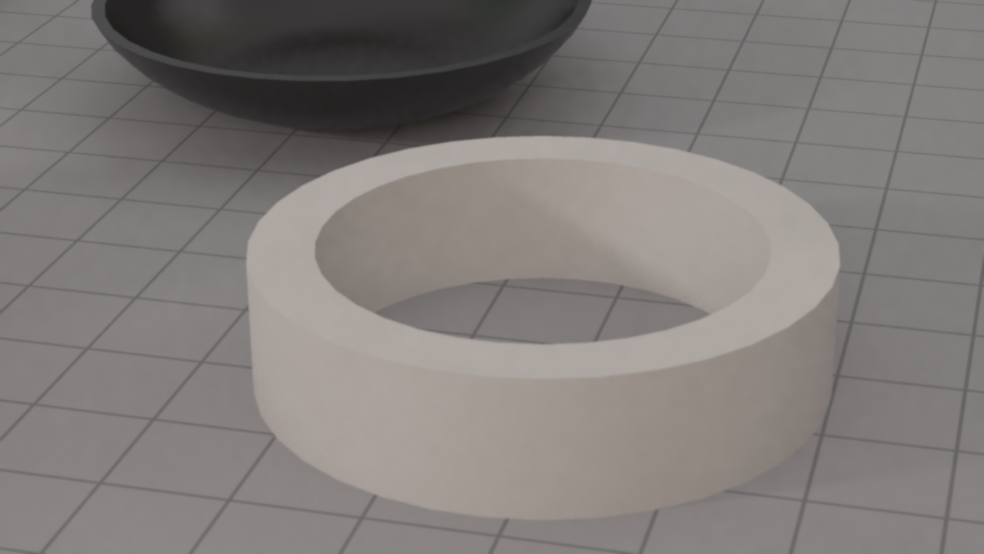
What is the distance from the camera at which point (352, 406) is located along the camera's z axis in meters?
0.337

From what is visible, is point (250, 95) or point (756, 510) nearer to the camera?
point (756, 510)

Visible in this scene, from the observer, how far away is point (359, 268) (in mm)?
392

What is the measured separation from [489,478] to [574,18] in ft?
0.574

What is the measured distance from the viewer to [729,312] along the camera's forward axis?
1.126 ft

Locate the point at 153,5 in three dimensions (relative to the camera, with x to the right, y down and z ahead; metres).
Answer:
(-0.079, -0.063, 0.515)

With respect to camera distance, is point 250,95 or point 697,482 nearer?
point 697,482

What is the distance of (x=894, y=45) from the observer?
1.750 feet

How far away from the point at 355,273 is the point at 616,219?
0.050 meters

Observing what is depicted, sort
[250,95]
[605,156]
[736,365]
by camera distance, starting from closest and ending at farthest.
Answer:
[736,365]
[605,156]
[250,95]

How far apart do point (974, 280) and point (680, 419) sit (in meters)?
0.102

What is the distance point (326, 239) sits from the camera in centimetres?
37.8

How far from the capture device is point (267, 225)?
37.6 cm

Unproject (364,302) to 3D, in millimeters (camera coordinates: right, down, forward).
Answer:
(-23, 5, 396)

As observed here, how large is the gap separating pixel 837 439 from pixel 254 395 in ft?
0.318

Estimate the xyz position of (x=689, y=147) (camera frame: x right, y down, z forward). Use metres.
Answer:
(0.042, -0.028, 0.473)

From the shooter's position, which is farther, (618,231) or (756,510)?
(618,231)

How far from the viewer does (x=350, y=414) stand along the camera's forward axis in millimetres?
338

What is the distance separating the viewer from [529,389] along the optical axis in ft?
1.064

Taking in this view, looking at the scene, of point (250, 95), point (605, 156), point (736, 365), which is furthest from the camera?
point (250, 95)

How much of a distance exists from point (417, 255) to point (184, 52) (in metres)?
0.131

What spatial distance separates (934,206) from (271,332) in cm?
15.7

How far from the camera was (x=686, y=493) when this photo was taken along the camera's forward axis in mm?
337
